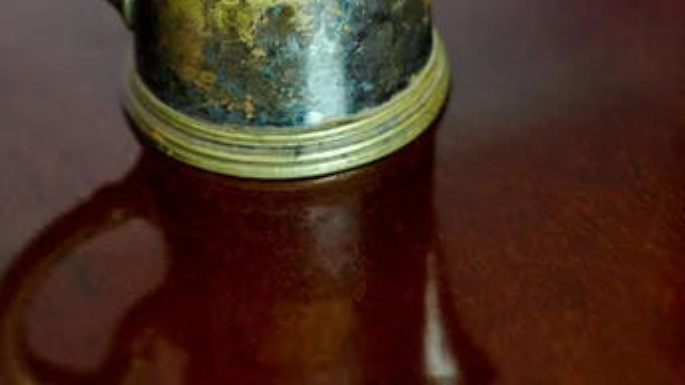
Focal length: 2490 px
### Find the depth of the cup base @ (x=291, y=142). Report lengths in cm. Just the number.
49.8

